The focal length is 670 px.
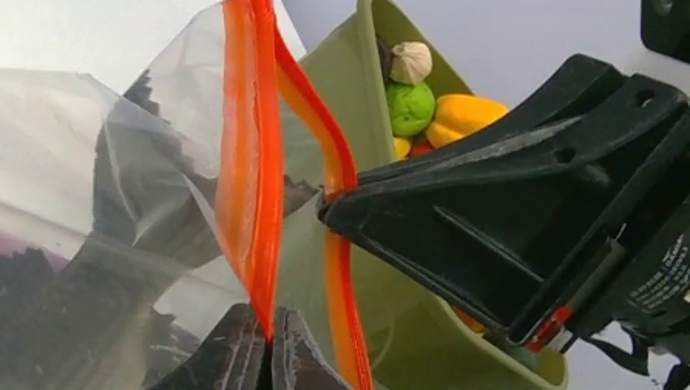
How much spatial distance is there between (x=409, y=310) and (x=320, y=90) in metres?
0.240

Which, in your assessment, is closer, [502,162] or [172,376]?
[172,376]

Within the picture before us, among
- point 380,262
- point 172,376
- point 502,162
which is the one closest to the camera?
point 172,376

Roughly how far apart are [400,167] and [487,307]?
2.30 inches

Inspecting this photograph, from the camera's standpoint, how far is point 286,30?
0.899m

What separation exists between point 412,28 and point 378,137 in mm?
236

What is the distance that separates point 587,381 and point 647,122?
71.7 centimetres

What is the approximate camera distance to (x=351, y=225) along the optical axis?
21.8 centimetres

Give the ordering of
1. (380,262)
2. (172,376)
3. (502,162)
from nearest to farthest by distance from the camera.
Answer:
1. (172,376)
2. (502,162)
3. (380,262)

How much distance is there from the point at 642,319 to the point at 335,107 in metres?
0.364

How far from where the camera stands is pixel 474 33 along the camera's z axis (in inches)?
33.67

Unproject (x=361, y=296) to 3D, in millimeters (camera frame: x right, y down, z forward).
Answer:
(11, 75, 486)

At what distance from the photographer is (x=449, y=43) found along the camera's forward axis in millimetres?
870

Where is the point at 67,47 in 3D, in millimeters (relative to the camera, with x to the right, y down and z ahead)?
(-219, -116, 518)

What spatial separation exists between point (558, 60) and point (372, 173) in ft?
2.136

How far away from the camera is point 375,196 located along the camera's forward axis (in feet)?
0.714

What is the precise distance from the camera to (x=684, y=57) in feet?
0.847

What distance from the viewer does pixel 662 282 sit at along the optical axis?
25.3 cm

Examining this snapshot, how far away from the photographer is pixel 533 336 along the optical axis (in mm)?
239

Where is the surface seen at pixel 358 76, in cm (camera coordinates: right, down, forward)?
(1.0, -9.9, 57.6)

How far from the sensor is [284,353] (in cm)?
10.9

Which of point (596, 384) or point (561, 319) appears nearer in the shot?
point (561, 319)
